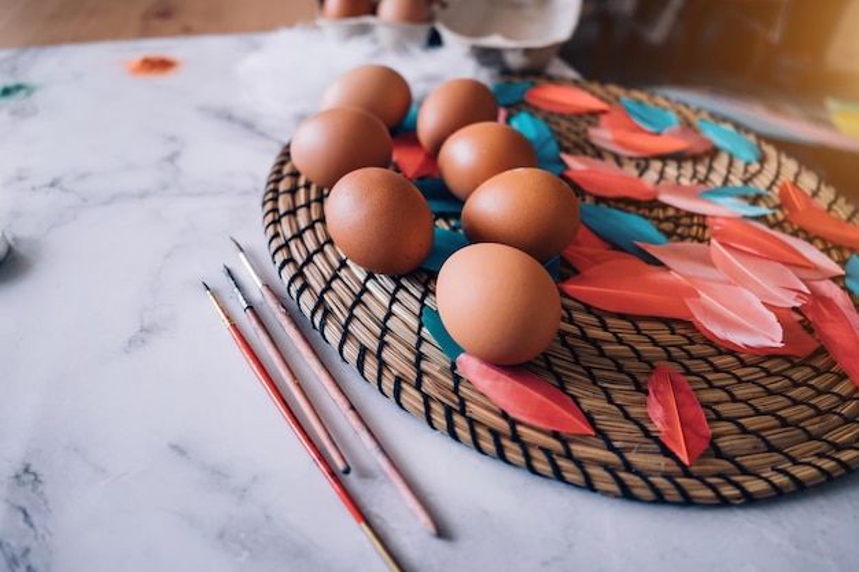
In three-dimensional space, how far apart are the pink feather at (x=631, y=288) and the thin paintbrush at (x=338, y=397)?
a: 8 cm
b: 2 cm
c: 14 cm
d: 4 cm
c
Can you tell how far the pink feather at (x=631, y=288) is from the camera?
a: 64 cm
b: 36 cm
b
Estimate how far from the lens the blue feather at (x=622, y=229) is.
a: 40 cm
b: 134 cm
c: 73 cm
d: 246 cm
a
How far does the surface at (x=110, y=347) lie from the point of view of this shot?
a: 57 cm
b: 34 cm
b
Calculate the distance from the blue feather at (x=622, y=229) to the brown egg at (x=498, y=303).
a: 26 cm
b: 12 cm
c: 6 cm
d: 3 cm
b
At what distance from the camera does the brown egg at (x=498, y=303) appear?
a: 18 cm
b: 50 cm
c: 30 cm
d: 11 cm
c
How much distance lies between the surface at (x=675, y=314) and the surface at (x=833, y=268), point to point?
a: 9 cm
b: 19 cm
a
how much farther is the surface at (x=833, y=268) compared to the thin paintbrush at (x=338, y=397)
a: 18 cm
b: 6 cm
c: 11 cm
d: 30 cm
b
